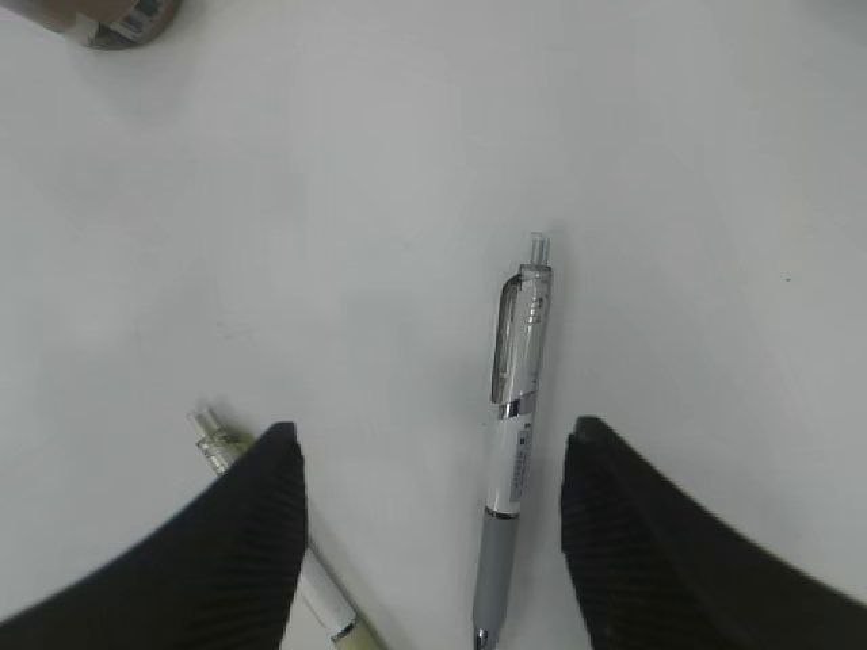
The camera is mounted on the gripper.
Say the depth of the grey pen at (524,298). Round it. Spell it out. Twenty-two centimetres
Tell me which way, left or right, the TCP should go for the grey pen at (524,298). Right
